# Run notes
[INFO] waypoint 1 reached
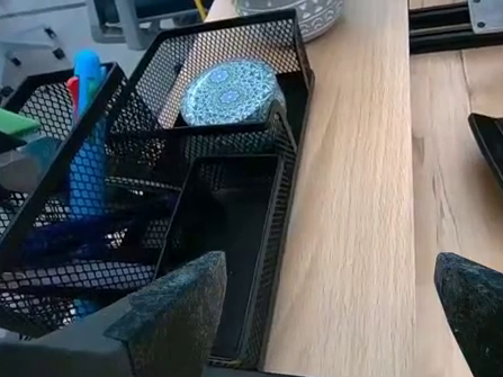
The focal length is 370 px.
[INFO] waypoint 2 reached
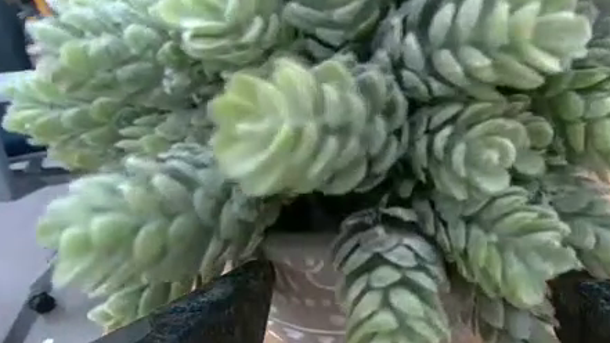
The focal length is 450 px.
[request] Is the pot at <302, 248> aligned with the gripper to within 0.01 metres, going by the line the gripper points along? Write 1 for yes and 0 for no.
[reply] 0
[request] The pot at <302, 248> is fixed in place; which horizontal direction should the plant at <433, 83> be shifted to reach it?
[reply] left
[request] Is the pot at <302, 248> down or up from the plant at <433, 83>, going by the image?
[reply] down
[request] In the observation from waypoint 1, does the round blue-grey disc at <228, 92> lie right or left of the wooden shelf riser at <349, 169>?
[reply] left
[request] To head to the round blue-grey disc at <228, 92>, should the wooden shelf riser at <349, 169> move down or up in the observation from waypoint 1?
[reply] up
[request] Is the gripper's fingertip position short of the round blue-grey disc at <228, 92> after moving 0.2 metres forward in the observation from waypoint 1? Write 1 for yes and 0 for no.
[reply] 0
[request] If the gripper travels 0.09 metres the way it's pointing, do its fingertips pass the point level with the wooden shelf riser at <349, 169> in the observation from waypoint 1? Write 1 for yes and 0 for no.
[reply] 0
